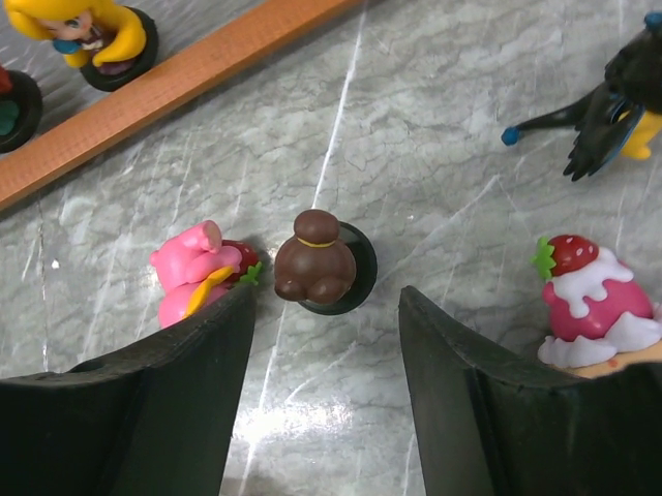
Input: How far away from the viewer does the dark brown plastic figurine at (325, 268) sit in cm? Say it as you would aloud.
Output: Fifteen centimetres
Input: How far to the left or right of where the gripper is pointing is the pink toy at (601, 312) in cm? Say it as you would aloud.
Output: Right by ten centimetres
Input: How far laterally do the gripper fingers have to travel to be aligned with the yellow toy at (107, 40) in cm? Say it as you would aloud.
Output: Left by ten centimetres
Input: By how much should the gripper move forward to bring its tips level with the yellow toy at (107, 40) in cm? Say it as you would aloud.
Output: Eleven centimetres
